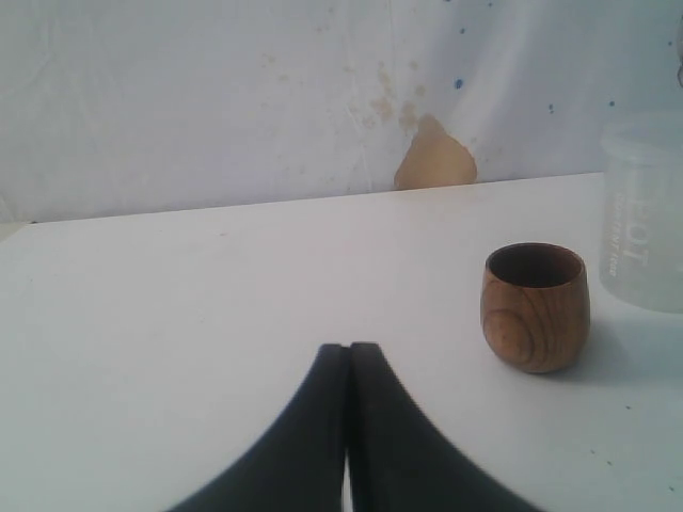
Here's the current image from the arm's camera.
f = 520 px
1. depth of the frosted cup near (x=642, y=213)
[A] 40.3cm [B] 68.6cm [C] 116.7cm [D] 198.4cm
[A]
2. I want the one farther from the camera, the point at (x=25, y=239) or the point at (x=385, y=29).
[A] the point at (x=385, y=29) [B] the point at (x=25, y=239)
[B]
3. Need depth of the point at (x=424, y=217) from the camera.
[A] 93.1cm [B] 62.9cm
[B]
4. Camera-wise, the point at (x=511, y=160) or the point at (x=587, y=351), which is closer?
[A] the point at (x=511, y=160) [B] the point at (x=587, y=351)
[B]
